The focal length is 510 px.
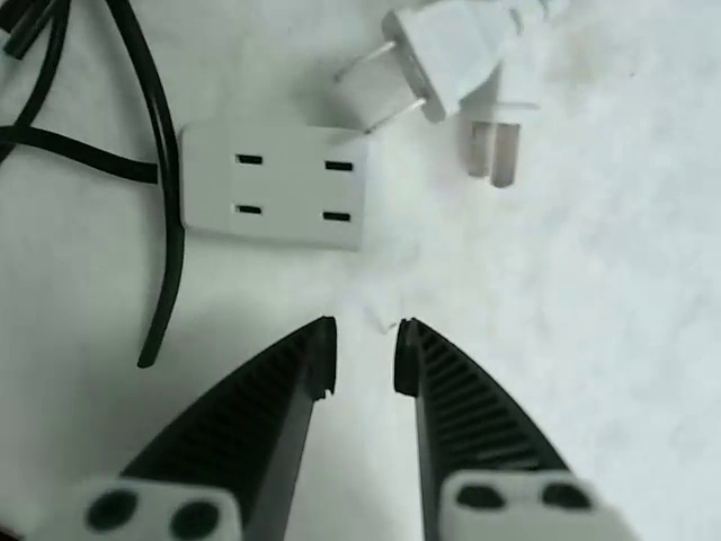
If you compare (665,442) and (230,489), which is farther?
(665,442)

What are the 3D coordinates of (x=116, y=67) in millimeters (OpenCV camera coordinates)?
(-67, -54, 135)

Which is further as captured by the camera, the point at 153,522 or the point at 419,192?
the point at 419,192

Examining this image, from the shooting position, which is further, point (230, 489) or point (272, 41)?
point (272, 41)

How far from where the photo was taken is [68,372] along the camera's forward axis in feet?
0.50

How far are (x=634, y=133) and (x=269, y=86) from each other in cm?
9.7

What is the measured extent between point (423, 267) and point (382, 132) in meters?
0.04

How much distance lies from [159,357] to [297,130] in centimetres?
7.9

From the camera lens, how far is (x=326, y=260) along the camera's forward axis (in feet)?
0.47

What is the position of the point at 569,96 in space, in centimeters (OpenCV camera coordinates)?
(5.2, -4.5, 13.3)

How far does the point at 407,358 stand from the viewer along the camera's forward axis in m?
0.12

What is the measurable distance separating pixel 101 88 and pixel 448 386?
0.387ft

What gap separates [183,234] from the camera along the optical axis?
0.467 feet

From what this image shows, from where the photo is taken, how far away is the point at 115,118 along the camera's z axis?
0.451 ft

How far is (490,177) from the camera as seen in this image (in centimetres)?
13.7

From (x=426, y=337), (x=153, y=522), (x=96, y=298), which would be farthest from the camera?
(x=96, y=298)

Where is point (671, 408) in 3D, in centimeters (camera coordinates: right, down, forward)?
(8.9, 4.1, 15.1)

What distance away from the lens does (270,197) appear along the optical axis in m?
0.14

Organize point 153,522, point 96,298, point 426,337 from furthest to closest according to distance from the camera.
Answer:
1. point 96,298
2. point 426,337
3. point 153,522

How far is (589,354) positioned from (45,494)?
0.578 ft

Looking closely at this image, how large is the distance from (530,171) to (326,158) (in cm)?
5.5

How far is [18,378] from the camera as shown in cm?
15.5

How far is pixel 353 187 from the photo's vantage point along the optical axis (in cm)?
13.4
